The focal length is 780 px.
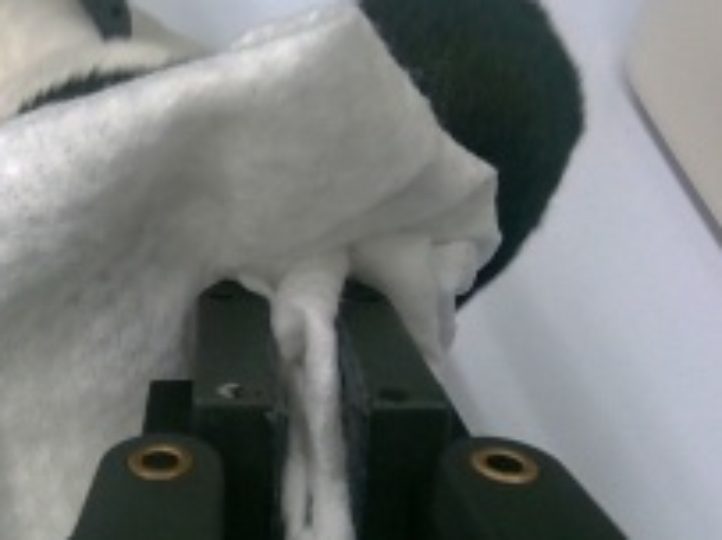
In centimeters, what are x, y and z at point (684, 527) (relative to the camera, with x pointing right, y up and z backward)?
(9.5, -7.8, -25.4)

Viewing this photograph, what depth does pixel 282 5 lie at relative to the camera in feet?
1.207

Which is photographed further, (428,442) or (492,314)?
(492,314)

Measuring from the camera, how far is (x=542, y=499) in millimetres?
67

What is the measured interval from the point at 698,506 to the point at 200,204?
220mm

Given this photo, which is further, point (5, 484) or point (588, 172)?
point (588, 172)

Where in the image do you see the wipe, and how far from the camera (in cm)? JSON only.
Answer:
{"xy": [168, 211], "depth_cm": 9.1}

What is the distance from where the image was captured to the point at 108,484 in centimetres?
6.3

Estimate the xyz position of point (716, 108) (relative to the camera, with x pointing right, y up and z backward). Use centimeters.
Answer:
(11.7, 5.4, -28.8)

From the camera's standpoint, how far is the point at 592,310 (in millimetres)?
291

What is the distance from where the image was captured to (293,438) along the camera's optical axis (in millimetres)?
88

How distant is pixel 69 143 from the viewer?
8.2 cm

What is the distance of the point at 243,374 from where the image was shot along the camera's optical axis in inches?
3.14

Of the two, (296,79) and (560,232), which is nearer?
(296,79)

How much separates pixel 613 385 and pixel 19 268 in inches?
9.13

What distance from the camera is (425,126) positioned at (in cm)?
9.8

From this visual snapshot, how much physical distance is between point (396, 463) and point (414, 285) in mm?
40

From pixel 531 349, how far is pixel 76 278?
216 millimetres
